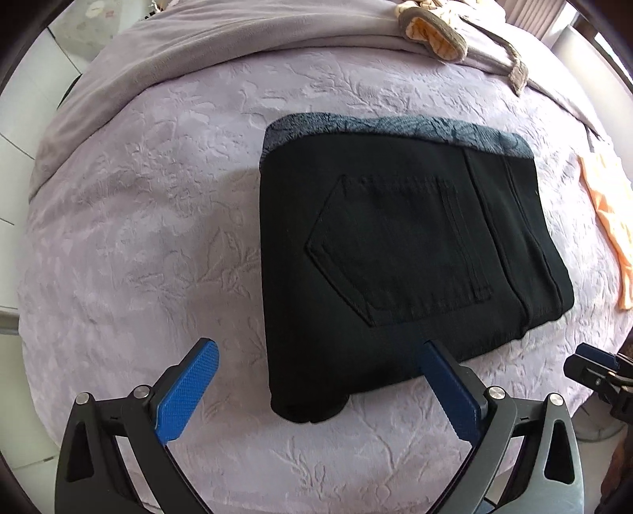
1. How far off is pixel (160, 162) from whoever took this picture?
Approx. 221 millimetres.
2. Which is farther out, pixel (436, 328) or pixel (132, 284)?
Pixel (132, 284).
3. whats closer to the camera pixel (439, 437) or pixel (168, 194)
Pixel (439, 437).
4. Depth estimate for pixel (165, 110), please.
Approx. 232 millimetres.
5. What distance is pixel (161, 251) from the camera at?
Approx. 205 millimetres.
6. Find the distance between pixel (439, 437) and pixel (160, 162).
Approx. 405 millimetres.
